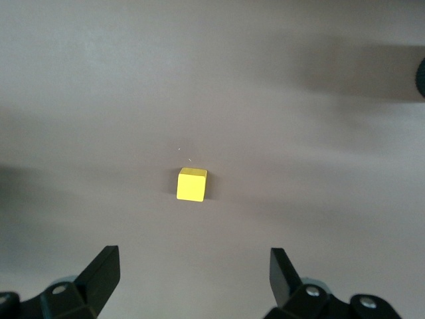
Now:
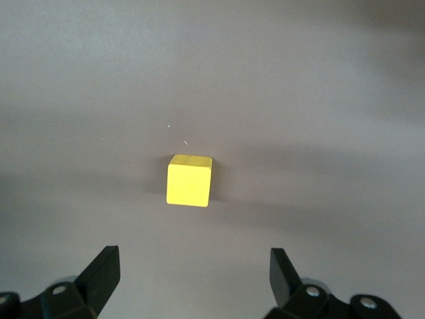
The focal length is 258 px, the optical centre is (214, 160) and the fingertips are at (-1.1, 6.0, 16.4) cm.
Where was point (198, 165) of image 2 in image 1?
[198, 175]
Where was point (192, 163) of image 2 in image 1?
[194, 174]
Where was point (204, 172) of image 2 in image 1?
[202, 179]
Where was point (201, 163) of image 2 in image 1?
[200, 173]
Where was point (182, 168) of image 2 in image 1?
[187, 176]
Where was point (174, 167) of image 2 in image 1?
[182, 176]
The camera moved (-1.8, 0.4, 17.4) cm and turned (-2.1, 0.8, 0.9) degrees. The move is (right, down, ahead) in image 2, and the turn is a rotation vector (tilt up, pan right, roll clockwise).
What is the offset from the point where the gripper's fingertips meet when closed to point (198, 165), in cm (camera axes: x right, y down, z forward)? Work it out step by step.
In image 1: (198, 175)
Lens distortion: small
Corrected for the turn = (198, 175) rotated by (2.1, -0.8, -0.9) degrees = (195, 166)
Disparity in x = 195 − 198 = -3 px, too small to triangulate
Depth ≈ 30.0 cm
Right of the camera = (x − centre x) × depth / focal length = (198 − 214) × 30.0 / 258 = -1.9 cm
Down from the camera = (y − centre y) × depth / focal length = (165 − 160) × 30.0 / 258 = 0.6 cm
From the fingertips = (right, down, depth) − fingertips = (-1.9, 0.6, 30.0) − (-1.1, 6.0, 16.4) = (-0.8, -5.4, 13.6) cm
Would closing now pinch that exact spot? no
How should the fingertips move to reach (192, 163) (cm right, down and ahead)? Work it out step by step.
In image 1: (194, 174)
Lens distortion: small
Corrected for the turn = (194, 174) rotated by (2.1, -0.8, -0.9) degrees = (191, 165)
Disparity in y = 165 − 163 = 2 px, too small to triangulate
Depth ≈ 30.4 cm
Right of the camera = (x − centre x) × depth / focal length = (192 − 214) × 30.4 / 258 = -2.6 cm
Down from the camera = (y − centre y) × depth / focal length = (163 − 160) × 30.4 / 258 = 0.4 cm
From the fingertips = (right, down, depth) − fingertips = (-2.6, 0.4, 30.4) − (-1.1, 6.0, 16.4) = (-1.5, -5.6, 14.0) cm
Would closing now pinch that exact spot? no
